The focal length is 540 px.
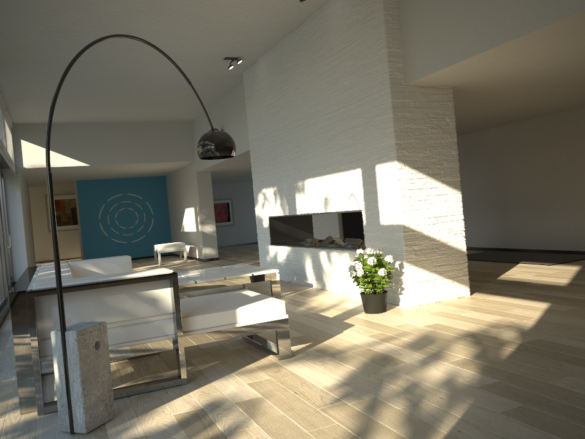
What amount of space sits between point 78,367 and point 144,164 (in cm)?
962

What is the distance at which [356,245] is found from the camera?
6026 millimetres

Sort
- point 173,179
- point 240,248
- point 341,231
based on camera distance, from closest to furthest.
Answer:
point 341,231, point 173,179, point 240,248

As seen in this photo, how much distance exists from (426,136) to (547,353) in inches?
92.9

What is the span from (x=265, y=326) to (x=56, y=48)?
4.71 meters

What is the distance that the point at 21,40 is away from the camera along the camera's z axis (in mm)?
6008

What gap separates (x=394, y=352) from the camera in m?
3.38

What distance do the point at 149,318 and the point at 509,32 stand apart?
118 inches

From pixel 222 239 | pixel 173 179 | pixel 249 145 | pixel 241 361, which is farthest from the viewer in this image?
pixel 222 239

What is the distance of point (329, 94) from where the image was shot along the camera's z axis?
576 centimetres

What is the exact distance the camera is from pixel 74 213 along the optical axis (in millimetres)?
17636

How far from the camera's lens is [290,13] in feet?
19.2

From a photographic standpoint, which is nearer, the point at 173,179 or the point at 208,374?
the point at 208,374

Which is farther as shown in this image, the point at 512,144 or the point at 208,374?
the point at 512,144

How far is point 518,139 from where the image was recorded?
8058 mm

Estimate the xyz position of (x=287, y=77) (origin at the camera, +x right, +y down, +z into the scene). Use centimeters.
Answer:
(-6, -174, 666)

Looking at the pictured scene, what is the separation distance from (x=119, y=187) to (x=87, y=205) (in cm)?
93

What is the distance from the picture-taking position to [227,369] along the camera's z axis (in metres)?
3.37

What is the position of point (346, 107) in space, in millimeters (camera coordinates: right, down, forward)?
(538, -1122, 5437)

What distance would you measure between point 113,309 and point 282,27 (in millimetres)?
4303

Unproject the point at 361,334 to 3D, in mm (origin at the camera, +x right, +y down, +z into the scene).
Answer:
(497, 830, 3945)

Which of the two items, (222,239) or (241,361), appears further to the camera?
(222,239)

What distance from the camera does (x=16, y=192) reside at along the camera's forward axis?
10.5 m
